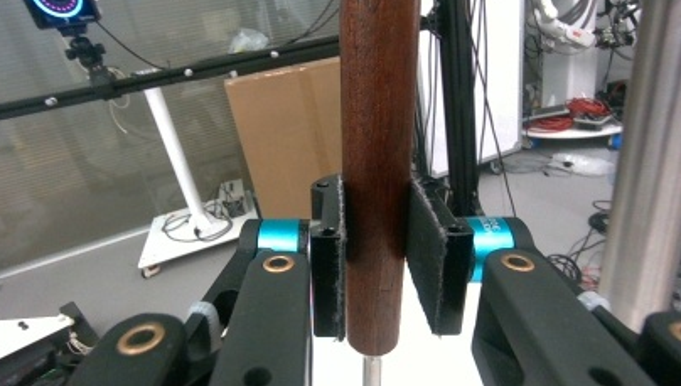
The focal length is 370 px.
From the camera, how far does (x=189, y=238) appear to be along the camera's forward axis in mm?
2096

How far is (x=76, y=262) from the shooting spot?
7.293 ft

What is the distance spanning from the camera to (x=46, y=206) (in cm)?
221.9

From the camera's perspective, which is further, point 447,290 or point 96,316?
point 96,316

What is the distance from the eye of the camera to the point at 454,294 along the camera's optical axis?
82 millimetres

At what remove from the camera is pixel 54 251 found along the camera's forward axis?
2.302 meters

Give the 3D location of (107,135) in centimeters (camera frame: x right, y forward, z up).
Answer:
(-144.7, 224.4, 35.6)

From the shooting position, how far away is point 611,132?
2.420m

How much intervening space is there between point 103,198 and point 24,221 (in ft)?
1.457

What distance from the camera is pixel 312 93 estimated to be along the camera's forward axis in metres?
1.791

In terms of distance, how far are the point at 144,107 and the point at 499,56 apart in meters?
2.174

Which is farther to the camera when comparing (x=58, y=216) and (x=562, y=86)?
(x=562, y=86)

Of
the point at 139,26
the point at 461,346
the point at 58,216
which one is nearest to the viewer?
the point at 461,346

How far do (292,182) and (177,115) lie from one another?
96.8 cm

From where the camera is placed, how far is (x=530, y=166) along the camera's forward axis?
2427 millimetres

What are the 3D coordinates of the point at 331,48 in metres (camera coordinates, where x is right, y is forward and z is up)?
(-0.028, 1.104, 0.438)

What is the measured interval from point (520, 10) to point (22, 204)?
311.6 centimetres

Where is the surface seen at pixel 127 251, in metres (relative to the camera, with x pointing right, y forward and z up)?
(-1.304, 2.220, -0.361)

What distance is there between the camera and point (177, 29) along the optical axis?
7.072 feet

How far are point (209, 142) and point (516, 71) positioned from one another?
1985 mm

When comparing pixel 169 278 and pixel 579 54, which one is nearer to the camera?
pixel 169 278

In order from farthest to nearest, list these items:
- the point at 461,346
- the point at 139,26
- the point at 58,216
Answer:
the point at 58,216 → the point at 139,26 → the point at 461,346

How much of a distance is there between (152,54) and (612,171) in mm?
2830
